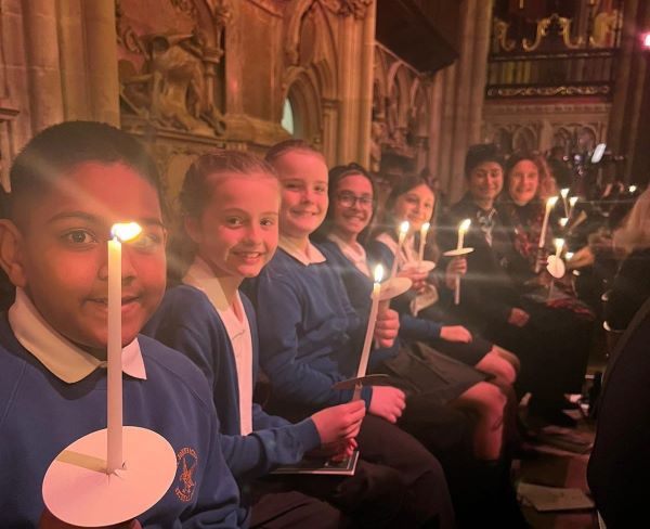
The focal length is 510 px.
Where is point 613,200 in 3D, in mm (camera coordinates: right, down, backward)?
(3666, -819, -6430)

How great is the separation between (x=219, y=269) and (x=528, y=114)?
42.8 feet

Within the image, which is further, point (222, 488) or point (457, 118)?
point (457, 118)

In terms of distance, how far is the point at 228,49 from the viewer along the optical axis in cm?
383

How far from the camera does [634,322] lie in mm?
1388

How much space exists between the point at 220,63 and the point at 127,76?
1093 millimetres

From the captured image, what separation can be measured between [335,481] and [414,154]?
9437 millimetres

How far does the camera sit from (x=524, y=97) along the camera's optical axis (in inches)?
492

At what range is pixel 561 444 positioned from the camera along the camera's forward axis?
3.37 metres

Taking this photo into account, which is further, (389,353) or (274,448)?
(389,353)

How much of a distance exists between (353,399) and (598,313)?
3.93m

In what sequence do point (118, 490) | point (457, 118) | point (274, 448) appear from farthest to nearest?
point (457, 118), point (274, 448), point (118, 490)

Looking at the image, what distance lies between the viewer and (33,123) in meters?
2.03

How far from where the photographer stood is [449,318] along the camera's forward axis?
2670 millimetres

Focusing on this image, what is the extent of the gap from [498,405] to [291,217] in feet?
4.62

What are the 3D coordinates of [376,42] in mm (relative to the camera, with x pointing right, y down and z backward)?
(804, -3463, -7914)

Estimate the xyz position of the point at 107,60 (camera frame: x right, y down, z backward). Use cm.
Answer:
(-99, -93, -230)

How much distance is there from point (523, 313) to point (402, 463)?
1.67 metres

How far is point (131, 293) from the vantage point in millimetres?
859

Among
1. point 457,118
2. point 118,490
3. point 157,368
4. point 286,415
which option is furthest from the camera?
point 457,118

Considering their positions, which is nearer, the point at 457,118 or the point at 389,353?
the point at 389,353

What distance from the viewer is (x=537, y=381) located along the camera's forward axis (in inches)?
134

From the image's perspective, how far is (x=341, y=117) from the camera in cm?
551
